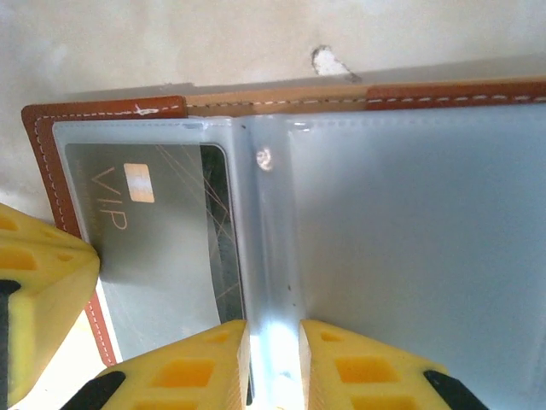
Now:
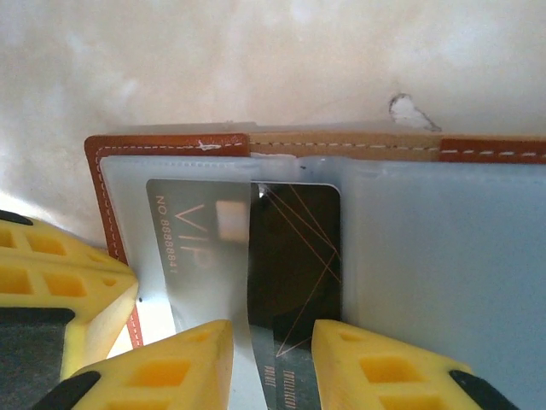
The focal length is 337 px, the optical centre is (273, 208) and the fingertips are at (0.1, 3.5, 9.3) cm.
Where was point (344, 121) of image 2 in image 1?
[272, 77]
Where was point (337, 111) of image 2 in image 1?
[264, 67]
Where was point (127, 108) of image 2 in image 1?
[60, 75]
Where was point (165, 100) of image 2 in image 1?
[96, 65]
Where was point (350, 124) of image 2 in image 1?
[278, 79]
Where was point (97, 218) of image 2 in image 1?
[42, 193]
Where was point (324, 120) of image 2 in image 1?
[253, 76]
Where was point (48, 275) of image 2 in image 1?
out of view
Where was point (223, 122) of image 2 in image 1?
[159, 85]
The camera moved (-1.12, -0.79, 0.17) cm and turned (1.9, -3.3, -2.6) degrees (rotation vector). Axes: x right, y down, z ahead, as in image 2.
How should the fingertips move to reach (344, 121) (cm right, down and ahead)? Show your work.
In image 1: (272, 77)
Lens distortion: small
Without the rotation = (272, 77) rotated by (-1.9, 3.3, 2.6) degrees = (297, 90)
Parallax in x = 297 - 344 = -47 px
Pixels from centre = 297 - 273 = 24 px
Depth = (focal length * move right - pixels from centre * move ahead) / parallax = (337 * (-1.12) - 24 * 0.17) / (-47) = (-377.44 - 4.08) / (-47) = -381.52 / (-47) = 8.1 cm
Right of the camera = (x - centre x) * depth / focal length = (344 - 273) * 8.1 / 337 = 1.7 cm
Down from the camera = (y - centre y) * depth / focal length = (121 - 208) * 8.1 / 337 = -2.1 cm
From the fingertips = (right, down, depth) - fingertips = (1.7, -2.1, 8.1) - (0.1, 3.5, 9.3) = (1.6, -5.6, -1.2) cm
Would closing now pinch that exact spot? no
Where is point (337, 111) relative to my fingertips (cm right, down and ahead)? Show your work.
In image 1: (264, 67)
Lens distortion: small
Without the rotation = (264, 67) rotated by (-1.9, 3.3, 2.6) degrees = (289, 80)
Parallax in x = 289 - 337 = -48 px
Pixels from centre = 289 - 273 = 16 px
Depth = (focal length * move right - pixels from centre * move ahead) / parallax = (337 * (-1.12) - 16 * 0.17) / (-48) = (-377.44 - 2.72) / (-48) = -380.16 / (-48) = 7.9 cm
Right of the camera = (x - centre x) * depth / focal length = (337 - 273) * 7.9 / 337 = 1.5 cm
Down from the camera = (y - centre y) * depth / focal length = (111 - 208) * 7.9 / 337 = -2.3 cm
From the fingertips = (right, down, depth) - fingertips = (1.5, -2.3, 7.9) - (0.1, 3.5, 9.3) = (1.4, -5.8, -1.4) cm
Would closing now pinch that exact spot? no
